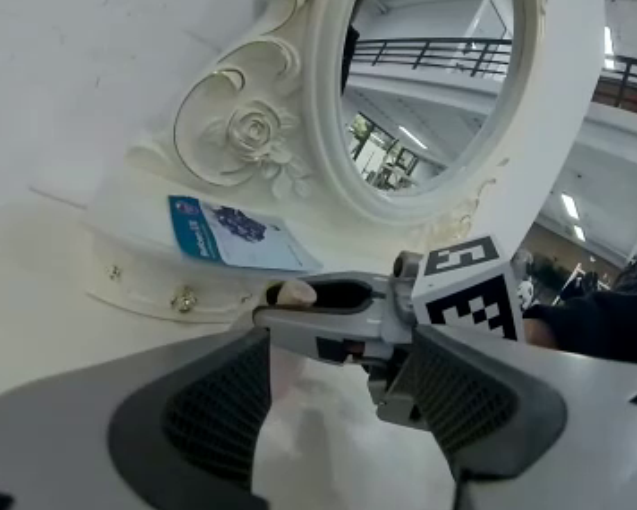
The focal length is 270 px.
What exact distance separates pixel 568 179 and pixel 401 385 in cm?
490.2

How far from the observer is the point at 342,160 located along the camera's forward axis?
13.92 inches

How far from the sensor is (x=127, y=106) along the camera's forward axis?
23.3cm

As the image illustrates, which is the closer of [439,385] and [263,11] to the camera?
[439,385]

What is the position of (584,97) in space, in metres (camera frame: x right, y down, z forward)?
(1.041, -0.562, 0.634)

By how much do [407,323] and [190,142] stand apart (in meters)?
0.277

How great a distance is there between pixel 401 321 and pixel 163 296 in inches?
7.76

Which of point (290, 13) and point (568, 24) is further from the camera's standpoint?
point (568, 24)

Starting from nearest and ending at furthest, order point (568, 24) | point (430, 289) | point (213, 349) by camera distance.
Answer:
point (213, 349) → point (430, 289) → point (568, 24)

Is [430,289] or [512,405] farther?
[430,289]

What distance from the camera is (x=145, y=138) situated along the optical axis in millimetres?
254

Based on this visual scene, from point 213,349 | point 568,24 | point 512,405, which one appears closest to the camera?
point 512,405

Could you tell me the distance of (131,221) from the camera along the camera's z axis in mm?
201

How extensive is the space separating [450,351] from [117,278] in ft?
0.821

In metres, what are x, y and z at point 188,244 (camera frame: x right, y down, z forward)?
(-0.105, -0.006, 0.213)

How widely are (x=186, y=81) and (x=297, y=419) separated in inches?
13.83

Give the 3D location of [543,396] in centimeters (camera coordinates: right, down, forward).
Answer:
(5.6, 4.0, 5.5)

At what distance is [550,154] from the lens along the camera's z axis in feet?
2.232

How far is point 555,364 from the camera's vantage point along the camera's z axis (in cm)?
6.6

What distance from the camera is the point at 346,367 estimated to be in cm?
32.9

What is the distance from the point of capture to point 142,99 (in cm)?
23.3

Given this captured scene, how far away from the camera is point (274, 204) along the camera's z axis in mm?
360

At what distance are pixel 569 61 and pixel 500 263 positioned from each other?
904 mm
